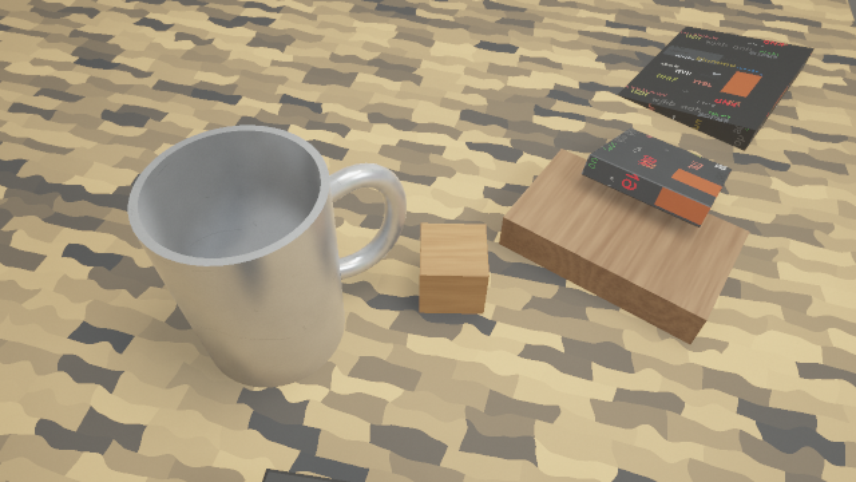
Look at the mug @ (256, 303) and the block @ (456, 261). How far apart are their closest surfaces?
1 cm.
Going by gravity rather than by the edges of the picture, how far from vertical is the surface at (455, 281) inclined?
2°.
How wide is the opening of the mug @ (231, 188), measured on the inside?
6 cm.
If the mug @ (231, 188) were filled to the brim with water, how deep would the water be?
9 cm.
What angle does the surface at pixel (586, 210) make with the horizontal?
0°.
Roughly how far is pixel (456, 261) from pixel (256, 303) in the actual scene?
10 cm.
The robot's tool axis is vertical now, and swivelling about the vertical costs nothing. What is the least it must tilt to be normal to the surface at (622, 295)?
90°.
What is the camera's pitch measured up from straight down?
40°.
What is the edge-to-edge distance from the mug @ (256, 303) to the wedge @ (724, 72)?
21 cm.
